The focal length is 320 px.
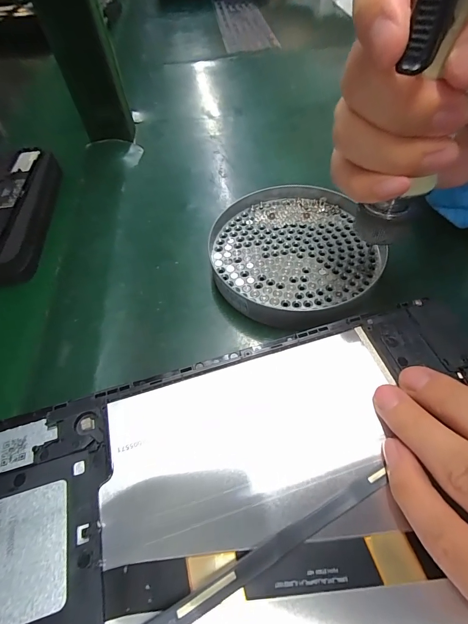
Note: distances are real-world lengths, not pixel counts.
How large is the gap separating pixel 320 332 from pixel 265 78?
0.398 m

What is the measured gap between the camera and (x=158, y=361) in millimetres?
191

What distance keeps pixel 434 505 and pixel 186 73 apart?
0.522 metres

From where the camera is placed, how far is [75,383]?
0.598ft

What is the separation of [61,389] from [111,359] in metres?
0.031

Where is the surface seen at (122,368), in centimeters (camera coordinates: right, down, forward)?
(-6.5, 3.3, 18.8)

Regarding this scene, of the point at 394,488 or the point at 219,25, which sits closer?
the point at 394,488

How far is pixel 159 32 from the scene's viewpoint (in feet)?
1.846

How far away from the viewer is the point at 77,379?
18.4 centimetres

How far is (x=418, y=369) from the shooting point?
141mm

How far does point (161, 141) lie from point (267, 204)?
0.547 ft

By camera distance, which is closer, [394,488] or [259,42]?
[394,488]

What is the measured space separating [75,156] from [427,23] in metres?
0.859

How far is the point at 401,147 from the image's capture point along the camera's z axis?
0.123m

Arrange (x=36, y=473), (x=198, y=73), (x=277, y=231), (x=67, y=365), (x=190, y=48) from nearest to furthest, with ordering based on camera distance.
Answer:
1. (x=36, y=473)
2. (x=67, y=365)
3. (x=277, y=231)
4. (x=198, y=73)
5. (x=190, y=48)

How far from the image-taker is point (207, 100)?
1.255 ft

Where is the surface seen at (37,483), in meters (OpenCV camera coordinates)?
(-0.080, 0.070, 0.131)

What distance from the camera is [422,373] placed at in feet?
0.453

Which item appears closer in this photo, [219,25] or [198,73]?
[198,73]

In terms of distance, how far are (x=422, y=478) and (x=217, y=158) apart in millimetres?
295

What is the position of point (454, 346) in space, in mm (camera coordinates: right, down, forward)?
(105, 17, 154)

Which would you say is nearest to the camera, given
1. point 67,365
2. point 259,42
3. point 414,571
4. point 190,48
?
point 414,571

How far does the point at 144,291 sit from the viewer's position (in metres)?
0.222
